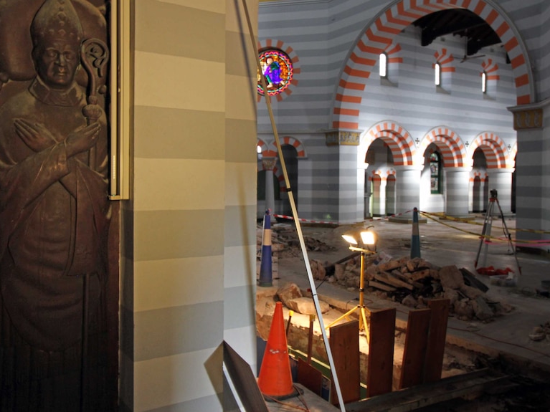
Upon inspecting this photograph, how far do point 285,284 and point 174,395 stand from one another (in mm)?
3957

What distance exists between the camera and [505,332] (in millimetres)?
4786

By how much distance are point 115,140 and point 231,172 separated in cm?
66

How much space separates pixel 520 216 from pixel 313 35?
8425 millimetres

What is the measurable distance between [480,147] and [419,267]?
15.8m

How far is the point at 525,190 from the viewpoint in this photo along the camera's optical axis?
993 cm

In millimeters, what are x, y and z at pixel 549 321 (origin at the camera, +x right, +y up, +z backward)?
(2825, -1188, -4826)

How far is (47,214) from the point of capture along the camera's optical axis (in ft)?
6.83

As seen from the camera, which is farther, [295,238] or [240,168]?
[295,238]

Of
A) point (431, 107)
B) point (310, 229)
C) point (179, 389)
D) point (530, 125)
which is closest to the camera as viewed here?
point (179, 389)

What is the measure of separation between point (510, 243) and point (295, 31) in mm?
9754

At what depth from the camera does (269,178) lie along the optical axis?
624 inches

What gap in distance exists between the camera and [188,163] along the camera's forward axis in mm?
2335

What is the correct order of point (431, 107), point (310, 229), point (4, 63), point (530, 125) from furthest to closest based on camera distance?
point (431, 107) > point (310, 229) > point (530, 125) > point (4, 63)

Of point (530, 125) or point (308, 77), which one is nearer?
point (530, 125)

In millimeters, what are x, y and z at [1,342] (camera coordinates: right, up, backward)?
(-1193, -593, -2016)

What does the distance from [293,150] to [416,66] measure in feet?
17.7

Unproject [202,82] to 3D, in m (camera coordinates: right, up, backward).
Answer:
(-0.37, 0.63, -2.38)

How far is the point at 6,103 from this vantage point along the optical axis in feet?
6.49

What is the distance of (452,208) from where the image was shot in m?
18.8

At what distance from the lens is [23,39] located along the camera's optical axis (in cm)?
201

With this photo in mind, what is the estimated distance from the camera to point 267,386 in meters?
2.96

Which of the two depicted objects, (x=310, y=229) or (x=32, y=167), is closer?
(x=32, y=167)
